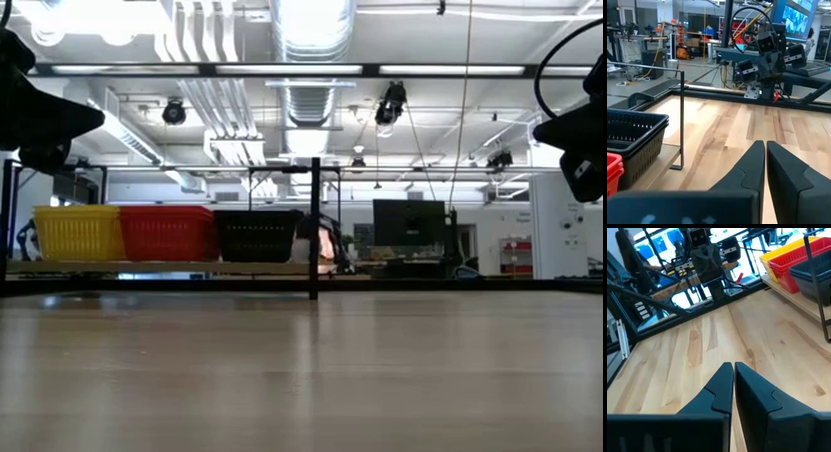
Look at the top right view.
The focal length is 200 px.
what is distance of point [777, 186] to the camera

0.078 m

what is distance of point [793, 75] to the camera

1.100 m

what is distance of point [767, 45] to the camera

0.555 m

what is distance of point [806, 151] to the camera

0.467 m

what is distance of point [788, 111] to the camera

0.729 m

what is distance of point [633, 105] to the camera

0.671 m

